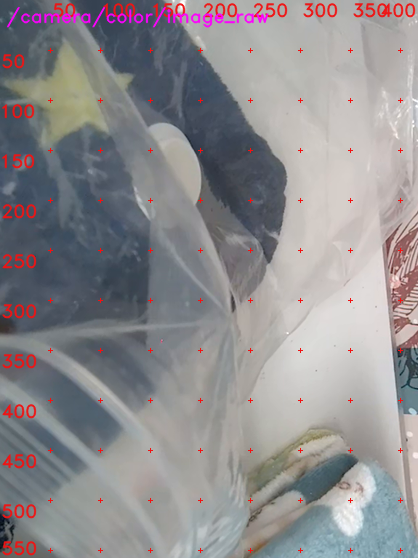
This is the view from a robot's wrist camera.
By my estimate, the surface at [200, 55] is 0.407 m from the camera.
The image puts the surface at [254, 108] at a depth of 0.464 m.
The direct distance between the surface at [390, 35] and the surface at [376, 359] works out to 0.347 m.
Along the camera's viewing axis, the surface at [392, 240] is 0.583 m out.
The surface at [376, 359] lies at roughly 0.535 m from the camera.
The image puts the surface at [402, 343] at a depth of 0.589 m.
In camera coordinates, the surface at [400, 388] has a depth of 0.598 m.
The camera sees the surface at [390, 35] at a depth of 0.540 m.
